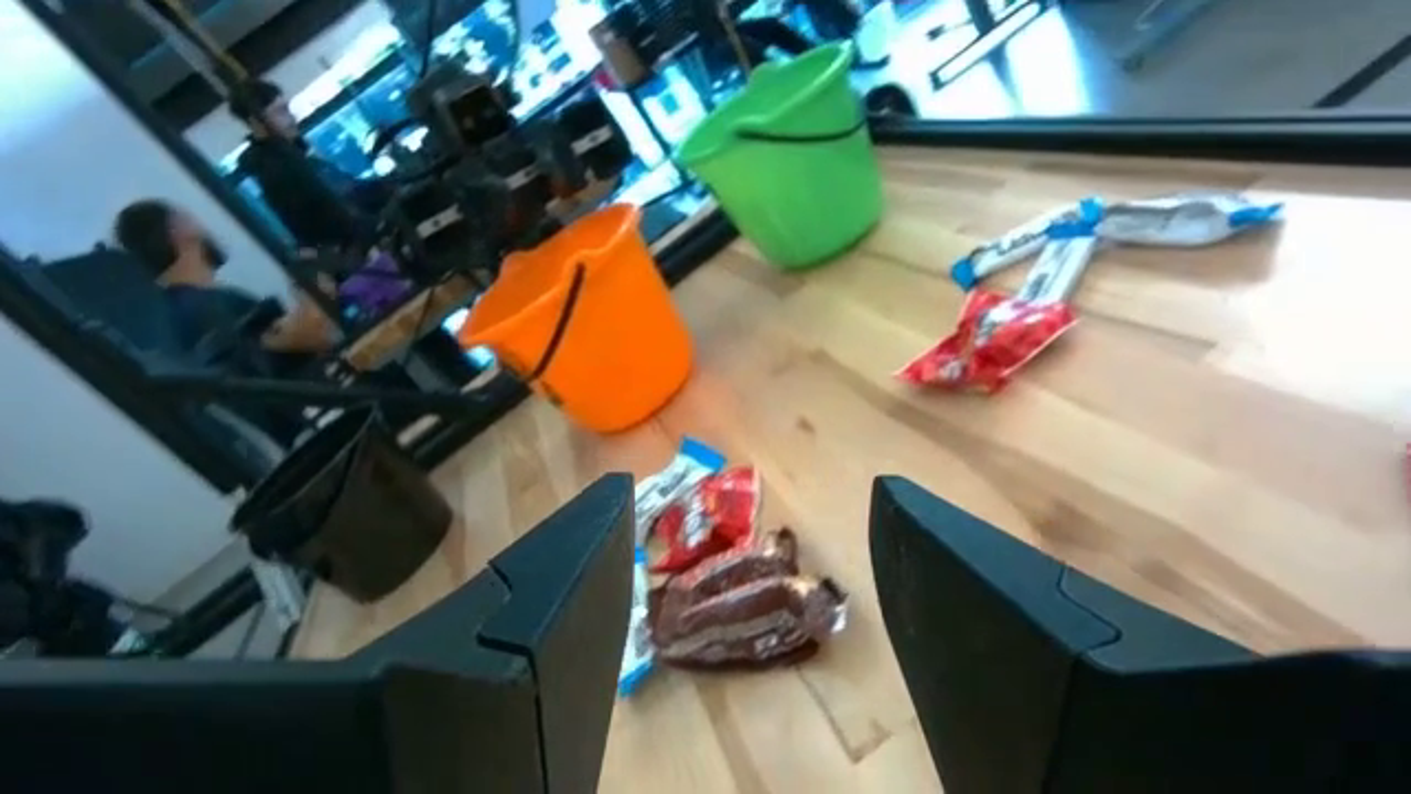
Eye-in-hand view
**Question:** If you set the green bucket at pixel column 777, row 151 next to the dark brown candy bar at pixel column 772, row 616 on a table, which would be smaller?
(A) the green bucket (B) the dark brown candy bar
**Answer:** B

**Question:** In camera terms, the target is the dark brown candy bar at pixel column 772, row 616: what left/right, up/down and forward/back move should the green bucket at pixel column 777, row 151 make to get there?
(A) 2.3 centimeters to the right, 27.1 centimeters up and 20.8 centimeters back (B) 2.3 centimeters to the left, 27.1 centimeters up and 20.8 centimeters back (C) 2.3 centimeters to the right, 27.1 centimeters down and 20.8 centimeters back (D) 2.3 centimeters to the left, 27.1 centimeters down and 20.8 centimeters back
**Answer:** D

